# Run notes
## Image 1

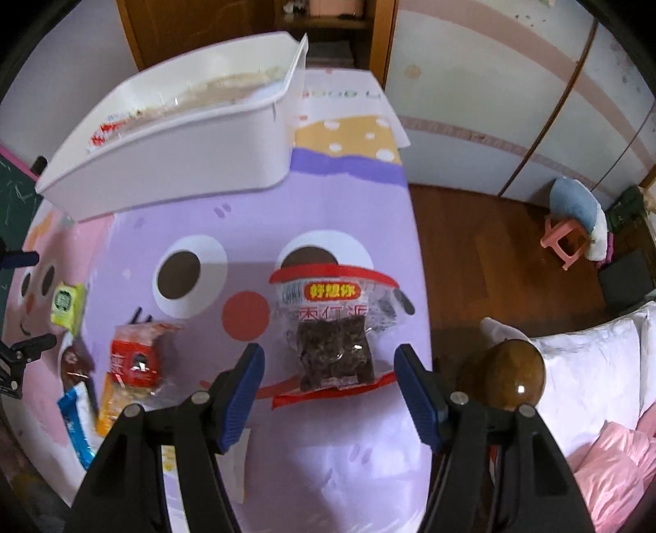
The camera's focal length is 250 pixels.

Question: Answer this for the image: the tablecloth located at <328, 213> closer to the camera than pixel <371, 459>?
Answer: No

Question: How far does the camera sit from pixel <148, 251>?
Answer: 16.9 centimeters

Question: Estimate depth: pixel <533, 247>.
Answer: 97.5 centimeters

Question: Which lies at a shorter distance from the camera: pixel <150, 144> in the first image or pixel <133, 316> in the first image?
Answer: Pixel <150, 144> in the first image

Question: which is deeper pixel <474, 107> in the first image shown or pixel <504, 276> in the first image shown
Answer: Pixel <504, 276> in the first image shown

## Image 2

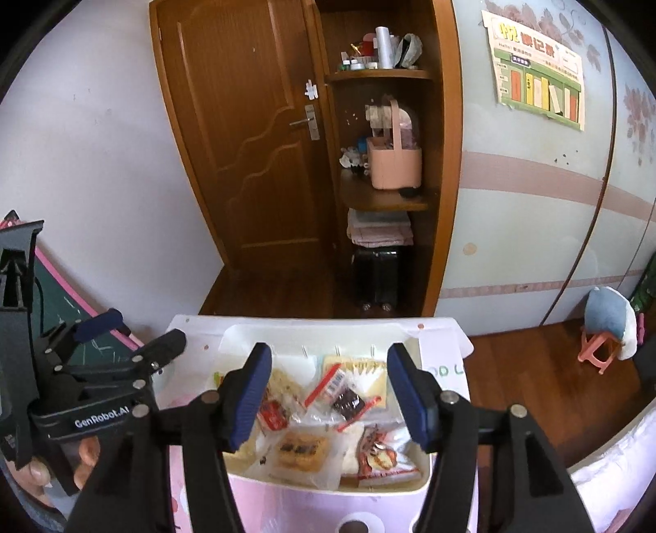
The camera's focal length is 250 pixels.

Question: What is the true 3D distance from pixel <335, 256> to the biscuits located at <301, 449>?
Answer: 139.3 centimeters

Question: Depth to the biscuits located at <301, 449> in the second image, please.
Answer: 26.4 centimeters

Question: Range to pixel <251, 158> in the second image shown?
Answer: 118.8 centimeters

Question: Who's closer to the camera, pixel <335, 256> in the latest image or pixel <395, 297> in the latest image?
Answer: Pixel <395, 297> in the latest image

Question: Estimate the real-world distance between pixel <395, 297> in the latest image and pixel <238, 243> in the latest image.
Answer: 106.8 centimeters

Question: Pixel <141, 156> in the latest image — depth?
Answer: 84.3 centimeters

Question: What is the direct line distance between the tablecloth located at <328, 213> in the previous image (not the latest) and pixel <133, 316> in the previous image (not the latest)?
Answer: 17.2 centimeters

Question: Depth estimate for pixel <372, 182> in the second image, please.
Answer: 81.4 centimeters

